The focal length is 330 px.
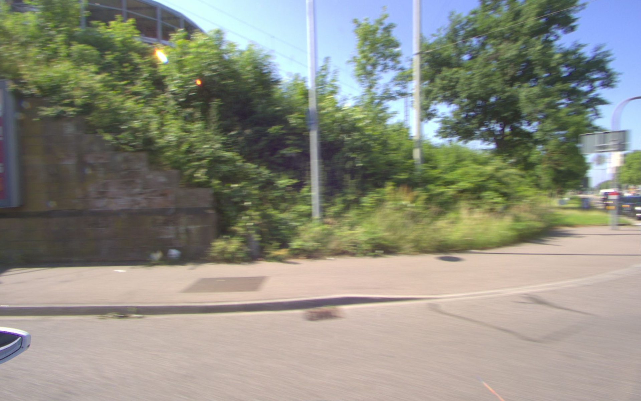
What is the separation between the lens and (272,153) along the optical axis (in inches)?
423

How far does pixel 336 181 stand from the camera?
10.1m

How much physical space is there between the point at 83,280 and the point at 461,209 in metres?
9.95

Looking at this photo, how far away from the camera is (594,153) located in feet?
47.4

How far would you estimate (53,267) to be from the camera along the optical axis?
7655mm

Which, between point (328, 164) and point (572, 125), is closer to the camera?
point (328, 164)

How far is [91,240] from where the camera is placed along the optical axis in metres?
7.79

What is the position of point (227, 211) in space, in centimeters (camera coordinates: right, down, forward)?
(-225, 10, 787)

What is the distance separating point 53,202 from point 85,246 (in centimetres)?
131

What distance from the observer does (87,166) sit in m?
7.84

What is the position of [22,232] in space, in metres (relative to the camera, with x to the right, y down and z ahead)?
(-7.15, 0.60, 7.86)

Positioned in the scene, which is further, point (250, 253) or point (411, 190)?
point (411, 190)

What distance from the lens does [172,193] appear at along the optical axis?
7774 mm

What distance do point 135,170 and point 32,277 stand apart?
2.88m

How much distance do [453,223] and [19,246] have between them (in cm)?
1140

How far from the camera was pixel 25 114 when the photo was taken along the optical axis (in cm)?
785

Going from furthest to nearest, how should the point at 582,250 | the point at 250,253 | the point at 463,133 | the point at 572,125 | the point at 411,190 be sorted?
the point at 463,133 → the point at 572,125 → the point at 411,190 → the point at 582,250 → the point at 250,253

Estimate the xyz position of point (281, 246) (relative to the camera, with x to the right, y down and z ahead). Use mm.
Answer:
(-969, 942, 8056)

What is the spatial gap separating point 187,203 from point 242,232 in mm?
1512

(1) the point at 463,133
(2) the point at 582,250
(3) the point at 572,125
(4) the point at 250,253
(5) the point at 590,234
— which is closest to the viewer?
(4) the point at 250,253

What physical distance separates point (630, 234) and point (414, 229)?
995 centimetres

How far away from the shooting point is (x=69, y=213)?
7891mm

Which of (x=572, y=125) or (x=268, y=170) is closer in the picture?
(x=268, y=170)
